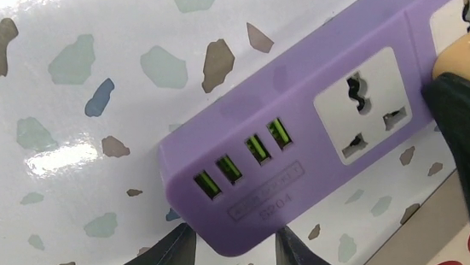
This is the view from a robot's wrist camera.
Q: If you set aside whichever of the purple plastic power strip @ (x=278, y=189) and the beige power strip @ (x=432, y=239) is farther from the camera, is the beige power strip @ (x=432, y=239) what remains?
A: no
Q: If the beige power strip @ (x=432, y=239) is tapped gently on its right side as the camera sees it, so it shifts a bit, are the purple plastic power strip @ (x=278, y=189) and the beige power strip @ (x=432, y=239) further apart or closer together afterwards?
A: closer together
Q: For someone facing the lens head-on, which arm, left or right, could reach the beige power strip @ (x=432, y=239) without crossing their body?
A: left
